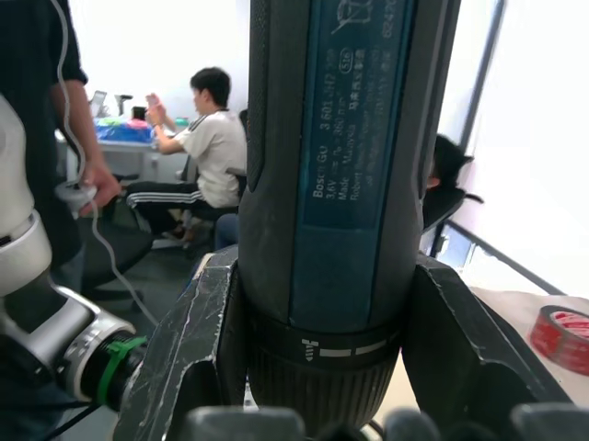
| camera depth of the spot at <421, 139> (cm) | 6.2 |
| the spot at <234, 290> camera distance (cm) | 7.2 |
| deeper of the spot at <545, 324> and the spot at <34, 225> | spot at <545, 324> |
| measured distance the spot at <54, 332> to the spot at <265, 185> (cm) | 31.1 |
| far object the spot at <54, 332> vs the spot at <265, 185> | spot at <54, 332> |
